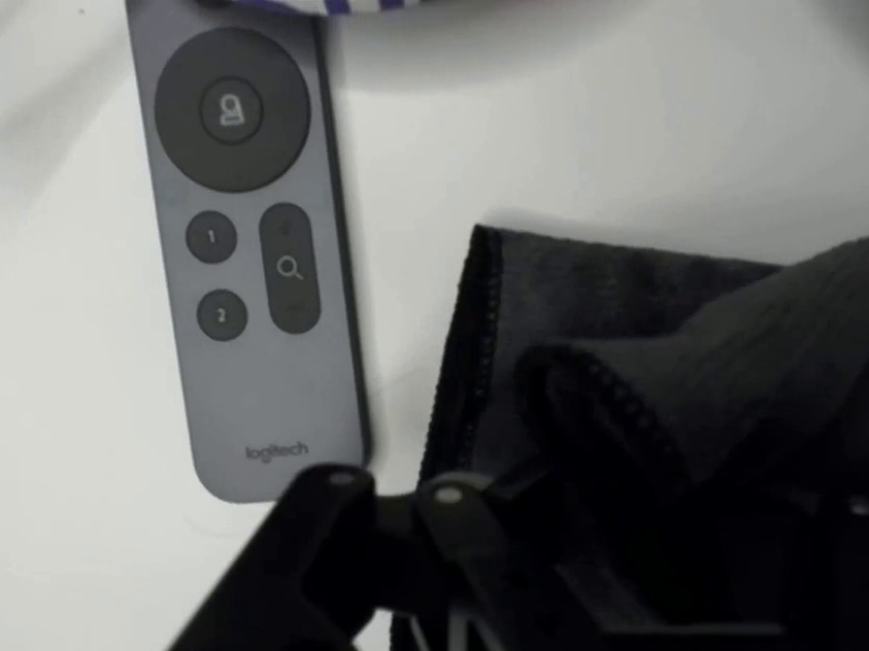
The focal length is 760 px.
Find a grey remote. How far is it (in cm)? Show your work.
Position in the image: (230, 65)
Edges: (164, 255), (345, 229)
Apparent size = sqrt((345 - 164)^2 + (255 - 229)^2) = 183 px
Real size ≈ 4.8 cm
Depth = focal length * real size / apparent size = 760 * 4.8 / 183 = 19.9 cm
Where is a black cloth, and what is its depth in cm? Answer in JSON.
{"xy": [665, 429], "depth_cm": 13.9}
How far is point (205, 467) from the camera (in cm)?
20.3
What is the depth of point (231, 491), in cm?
20.4
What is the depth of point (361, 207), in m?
0.199
